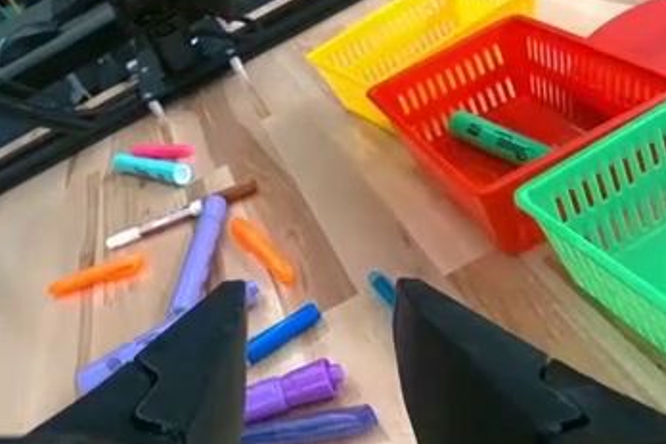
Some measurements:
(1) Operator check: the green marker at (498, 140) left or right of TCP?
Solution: Right
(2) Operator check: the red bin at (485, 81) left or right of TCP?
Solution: Right
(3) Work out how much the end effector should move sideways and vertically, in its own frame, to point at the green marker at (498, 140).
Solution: 128 mm to the right / 44 mm down
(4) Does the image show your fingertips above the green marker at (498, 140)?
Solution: No
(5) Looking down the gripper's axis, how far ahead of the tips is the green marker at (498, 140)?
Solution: Around 265 mm
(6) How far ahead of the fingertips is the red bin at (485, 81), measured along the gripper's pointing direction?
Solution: Around 321 mm
